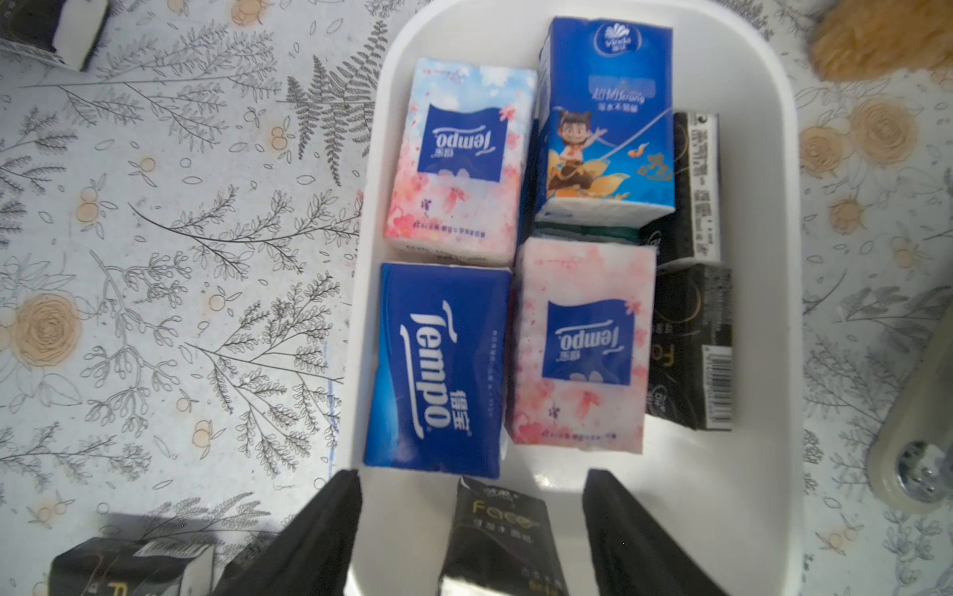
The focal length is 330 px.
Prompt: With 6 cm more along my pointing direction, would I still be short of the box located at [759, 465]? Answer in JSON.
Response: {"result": false}

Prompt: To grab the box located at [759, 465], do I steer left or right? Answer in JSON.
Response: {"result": "right"}

